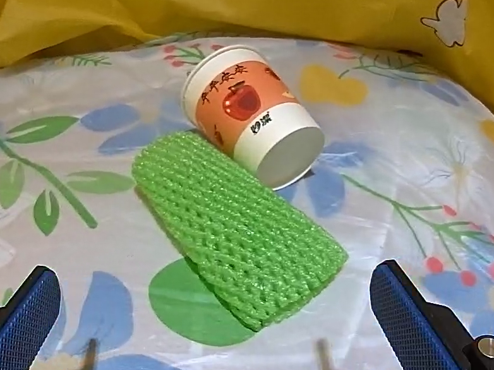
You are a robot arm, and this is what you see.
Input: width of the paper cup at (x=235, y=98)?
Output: roughly 0.056m
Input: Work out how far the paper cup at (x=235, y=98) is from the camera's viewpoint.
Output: roughly 0.228m
